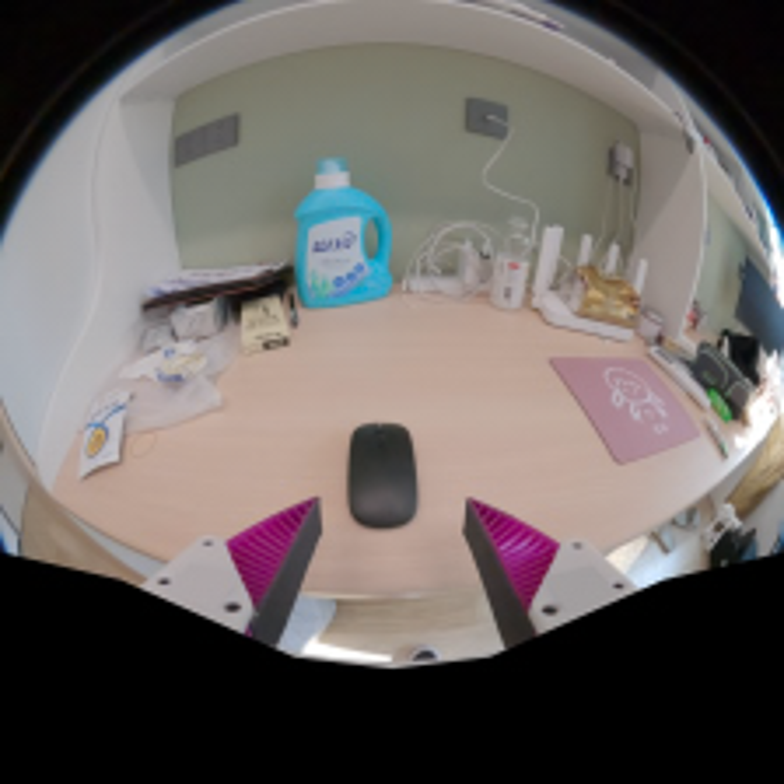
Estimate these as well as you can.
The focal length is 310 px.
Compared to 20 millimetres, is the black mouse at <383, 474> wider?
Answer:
yes
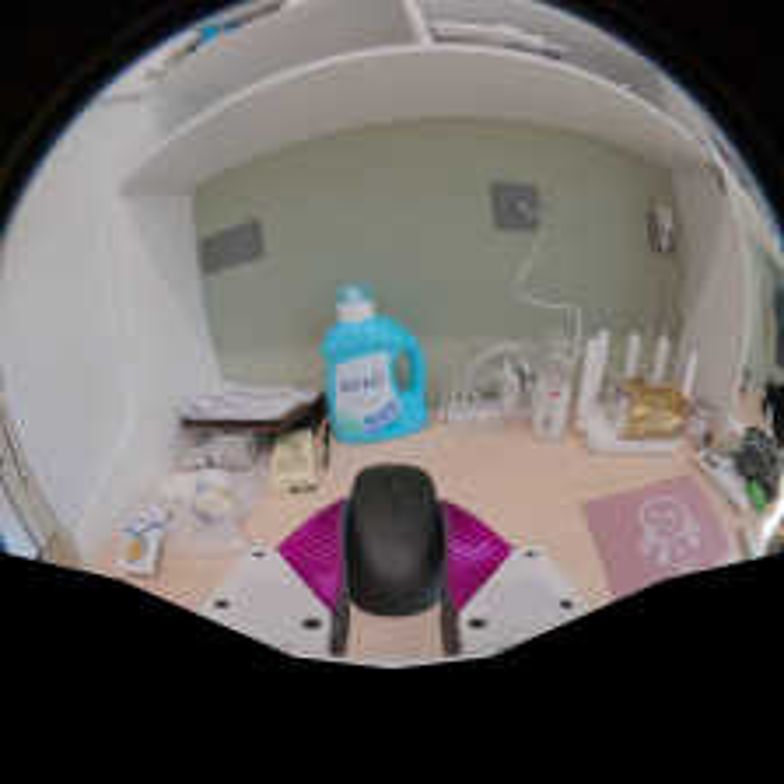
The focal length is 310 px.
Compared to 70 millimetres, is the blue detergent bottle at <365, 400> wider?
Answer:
yes
